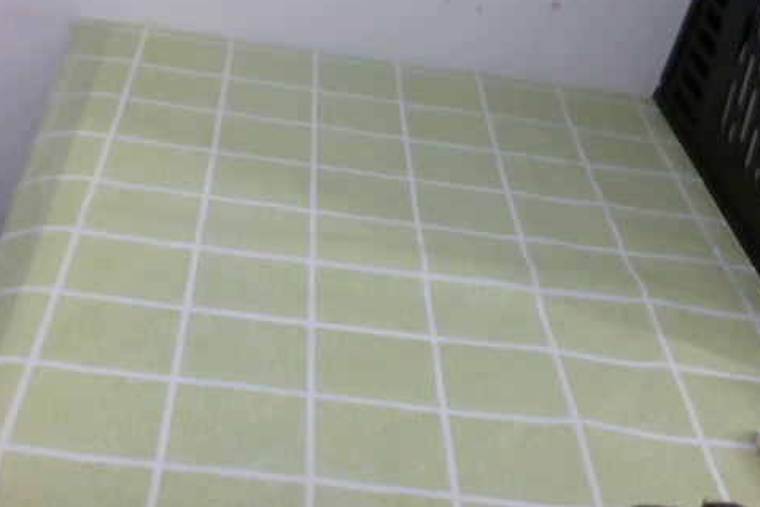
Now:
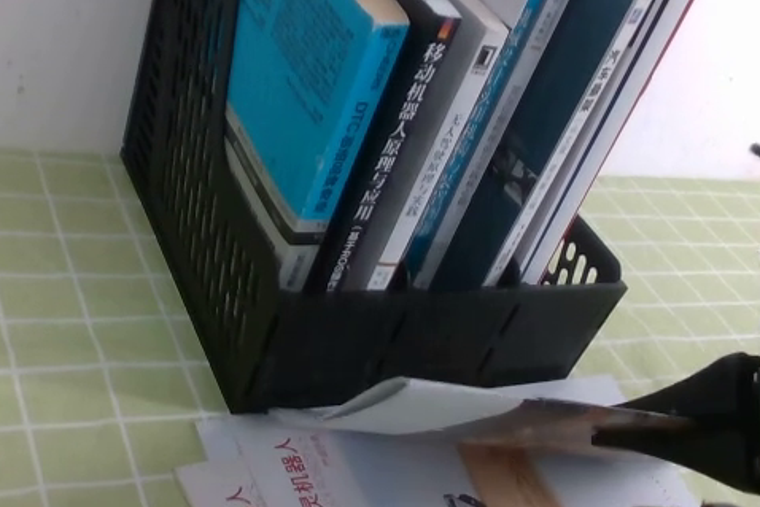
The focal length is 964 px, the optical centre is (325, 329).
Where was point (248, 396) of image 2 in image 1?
out of view
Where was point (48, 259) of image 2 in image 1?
[573, 185]
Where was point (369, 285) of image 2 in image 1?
out of view
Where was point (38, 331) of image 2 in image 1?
[564, 254]
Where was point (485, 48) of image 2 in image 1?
out of view
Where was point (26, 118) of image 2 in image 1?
[554, 42]
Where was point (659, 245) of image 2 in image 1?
out of view
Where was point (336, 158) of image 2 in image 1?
out of view
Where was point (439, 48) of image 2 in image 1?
out of view
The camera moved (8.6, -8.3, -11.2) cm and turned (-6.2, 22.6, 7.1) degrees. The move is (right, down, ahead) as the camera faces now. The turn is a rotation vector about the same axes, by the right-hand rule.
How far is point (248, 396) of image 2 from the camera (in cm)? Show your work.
In image 1: out of view, so can't triangulate
Estimated depth ≈ 52.8 cm
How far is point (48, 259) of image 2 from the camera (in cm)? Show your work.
In image 1: (573, 185)
Lens distortion: small
Without the rotation = (573, 185) rotated by (6.2, -22.6, -7.1) degrees = (162, 73)
Disparity in y = 73 - 259 = -186 px
Pixels from centre = 73 - 329 = -256 px
Depth = (focal length * move down - pixels from centre * move ahead) / disparity = (964 * (-8.3) - (-256) * (-11.2)) / (-186) = (-8001.2 - 2867.2) / (-186) = -10868.4 / (-186) = 58.4 cm
